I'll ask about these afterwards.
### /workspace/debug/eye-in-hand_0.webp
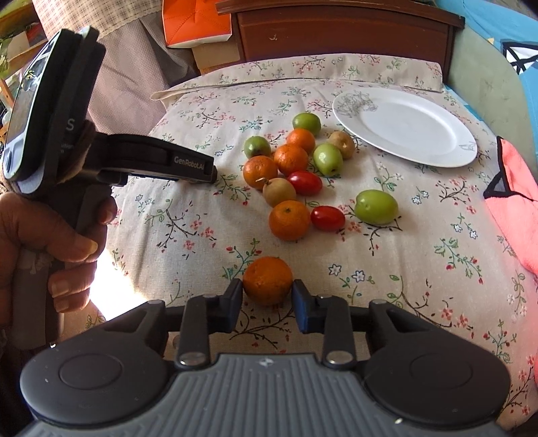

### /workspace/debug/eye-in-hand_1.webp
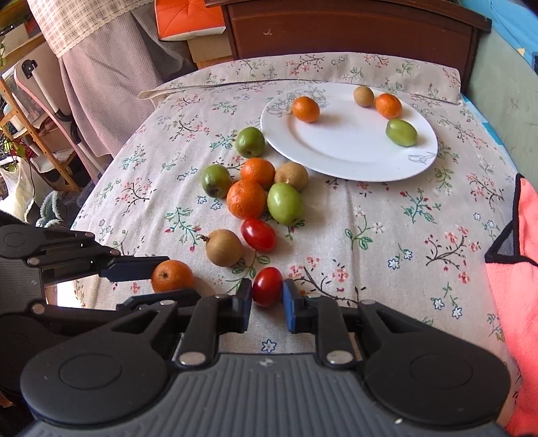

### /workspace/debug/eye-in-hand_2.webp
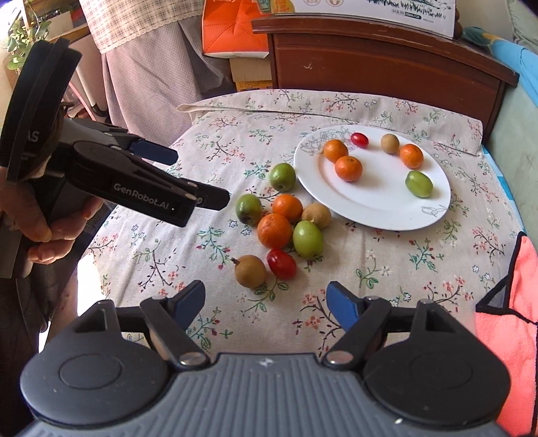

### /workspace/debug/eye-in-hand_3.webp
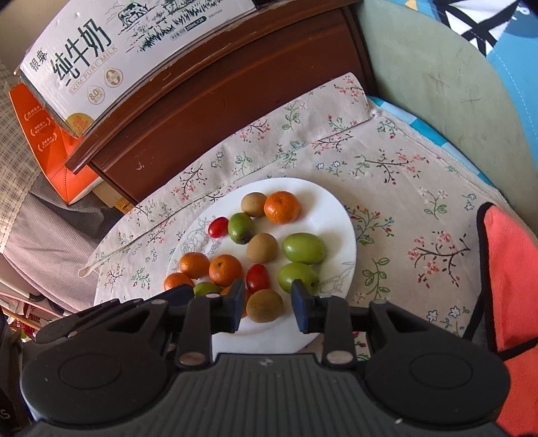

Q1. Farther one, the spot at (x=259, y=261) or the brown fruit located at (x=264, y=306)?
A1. The spot at (x=259, y=261)

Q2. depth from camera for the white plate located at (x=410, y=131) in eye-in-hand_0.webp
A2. Around 26.2 centimeters

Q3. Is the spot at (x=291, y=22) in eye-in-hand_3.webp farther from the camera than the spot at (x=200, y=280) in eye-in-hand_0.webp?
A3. Yes

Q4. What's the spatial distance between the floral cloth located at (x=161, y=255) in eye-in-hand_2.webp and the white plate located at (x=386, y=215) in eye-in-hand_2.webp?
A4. Around 23.6 centimeters

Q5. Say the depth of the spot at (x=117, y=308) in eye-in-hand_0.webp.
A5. Around 18.2 centimeters

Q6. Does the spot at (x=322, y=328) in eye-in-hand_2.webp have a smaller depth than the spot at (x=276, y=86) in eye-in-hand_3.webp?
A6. Yes

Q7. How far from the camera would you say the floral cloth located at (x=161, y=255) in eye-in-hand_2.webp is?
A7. Around 24.4 centimeters

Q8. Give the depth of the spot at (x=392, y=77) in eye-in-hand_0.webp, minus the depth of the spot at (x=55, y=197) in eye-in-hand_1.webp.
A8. -18.5 centimeters

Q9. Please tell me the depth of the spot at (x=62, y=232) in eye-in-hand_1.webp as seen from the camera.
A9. Around 13.8 centimeters

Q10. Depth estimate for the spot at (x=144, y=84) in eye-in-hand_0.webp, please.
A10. Around 49.7 centimeters

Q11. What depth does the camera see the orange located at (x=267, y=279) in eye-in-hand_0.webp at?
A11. Around 13.4 centimeters

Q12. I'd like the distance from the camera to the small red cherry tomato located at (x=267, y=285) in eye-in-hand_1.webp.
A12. Around 13.9 centimeters

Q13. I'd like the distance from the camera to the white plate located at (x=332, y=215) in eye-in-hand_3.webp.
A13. Around 22.1 centimeters

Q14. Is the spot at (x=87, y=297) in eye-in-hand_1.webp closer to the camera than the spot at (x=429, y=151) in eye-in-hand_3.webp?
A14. Yes

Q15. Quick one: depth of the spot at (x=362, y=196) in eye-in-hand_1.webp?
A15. Around 20.4 centimeters

